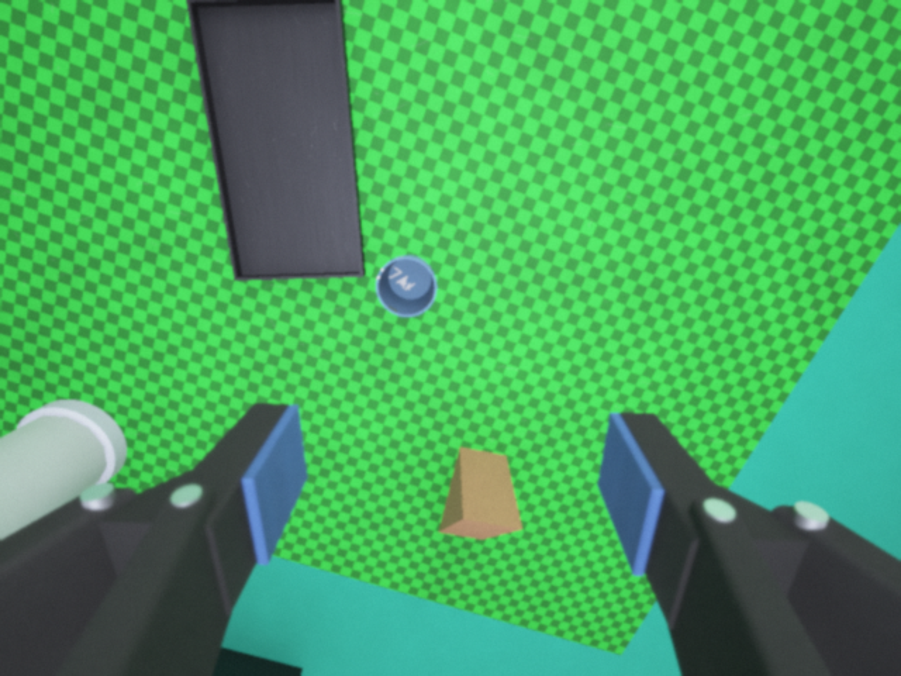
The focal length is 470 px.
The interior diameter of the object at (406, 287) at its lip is 4.4 centimetres.
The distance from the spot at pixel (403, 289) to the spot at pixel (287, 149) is 14.2 centimetres.
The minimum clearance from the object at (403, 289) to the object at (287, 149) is 1.7 centimetres.
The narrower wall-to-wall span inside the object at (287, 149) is 10.2 centimetres.
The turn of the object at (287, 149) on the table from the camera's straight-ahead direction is 0 deg.
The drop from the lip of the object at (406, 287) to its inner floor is 3.8 centimetres.
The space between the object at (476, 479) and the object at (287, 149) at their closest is 18.7 centimetres.
